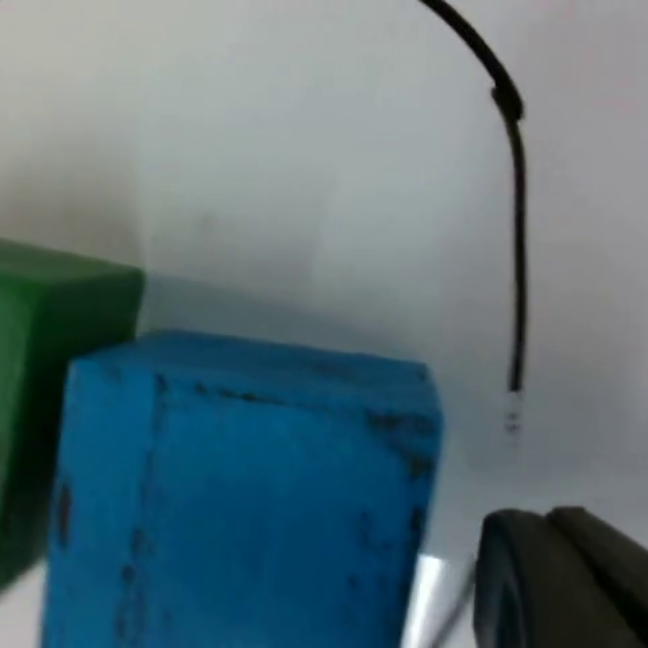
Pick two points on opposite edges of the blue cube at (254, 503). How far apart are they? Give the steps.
Physical span ≈ 4.8 cm
Edge pixels: (57, 484), (424, 521)
Span in the image = √((424 - 57)² + (521 - 484)²) = 369 px
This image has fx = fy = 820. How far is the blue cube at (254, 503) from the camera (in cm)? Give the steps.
Depth = focal length × physical span / span in the image = 820 × 4.8 / 369 = 10.7 cm
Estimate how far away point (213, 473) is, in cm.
10.5
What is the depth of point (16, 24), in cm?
15.7
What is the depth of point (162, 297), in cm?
15.5
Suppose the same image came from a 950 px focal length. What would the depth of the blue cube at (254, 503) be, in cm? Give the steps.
Depth = focal length × physical span / span in the image = 950 × 4.8 / 369 = 12.4 cm
